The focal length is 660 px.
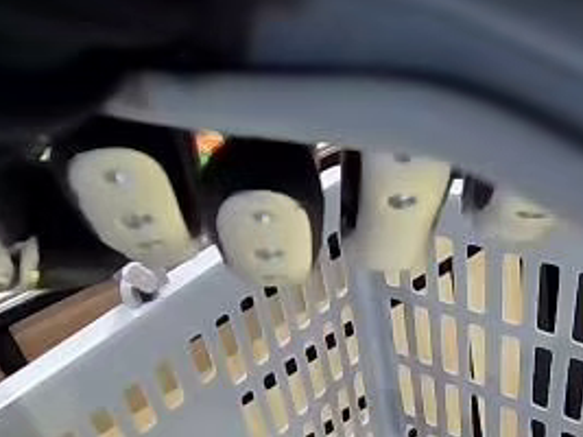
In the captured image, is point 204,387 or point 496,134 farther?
point 204,387

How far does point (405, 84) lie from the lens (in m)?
0.064

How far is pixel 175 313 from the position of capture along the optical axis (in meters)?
0.247

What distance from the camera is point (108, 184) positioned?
85mm

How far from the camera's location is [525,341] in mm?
284

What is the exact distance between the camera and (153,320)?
241mm

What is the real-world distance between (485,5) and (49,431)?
0.202m

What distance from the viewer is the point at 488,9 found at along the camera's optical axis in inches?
2.37

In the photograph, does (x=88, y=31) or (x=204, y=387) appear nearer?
(x=88, y=31)

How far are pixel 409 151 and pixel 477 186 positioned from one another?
0.081ft

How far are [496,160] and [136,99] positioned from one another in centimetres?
3.7

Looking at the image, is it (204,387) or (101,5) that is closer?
(101,5)

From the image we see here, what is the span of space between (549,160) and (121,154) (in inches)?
1.89

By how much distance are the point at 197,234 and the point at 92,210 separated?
15mm

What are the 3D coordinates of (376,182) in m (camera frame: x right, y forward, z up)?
(0.011, 0.090, 0.005)

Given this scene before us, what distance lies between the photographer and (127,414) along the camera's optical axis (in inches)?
9.36

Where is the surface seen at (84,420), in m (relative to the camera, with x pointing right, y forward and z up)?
(-0.072, 0.223, -0.071)

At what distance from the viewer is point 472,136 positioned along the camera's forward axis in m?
0.064

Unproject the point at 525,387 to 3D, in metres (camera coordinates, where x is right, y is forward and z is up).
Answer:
(0.105, 0.295, -0.076)

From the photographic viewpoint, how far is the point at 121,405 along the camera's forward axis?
0.771 feet

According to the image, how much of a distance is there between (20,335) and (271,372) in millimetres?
217
